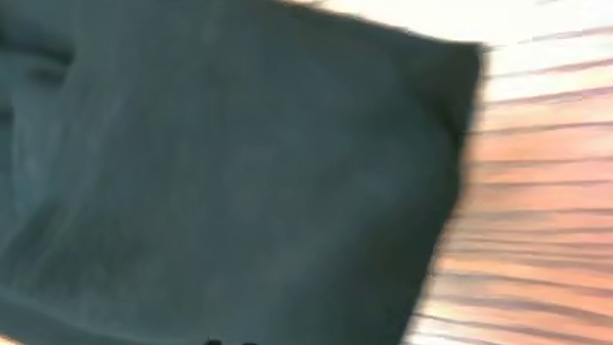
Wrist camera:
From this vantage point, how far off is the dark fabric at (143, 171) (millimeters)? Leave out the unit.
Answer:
217
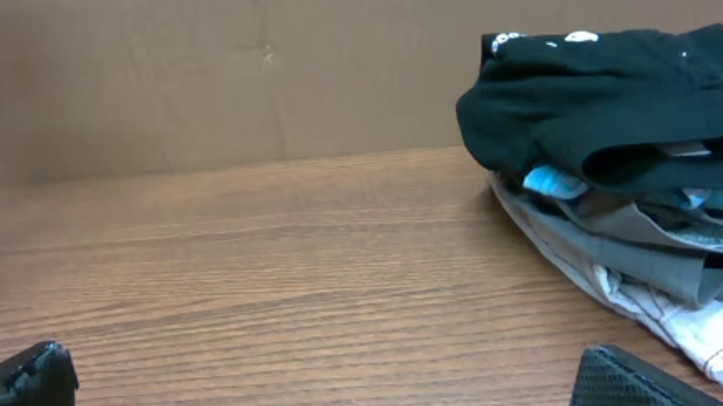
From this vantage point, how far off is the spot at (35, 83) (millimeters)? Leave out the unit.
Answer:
590
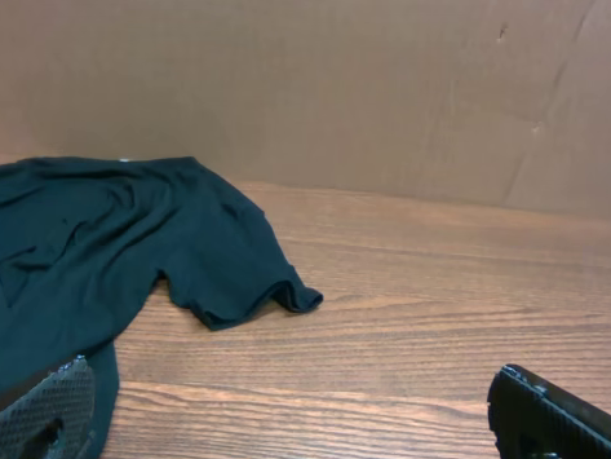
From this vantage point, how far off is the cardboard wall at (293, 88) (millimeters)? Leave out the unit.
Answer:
550
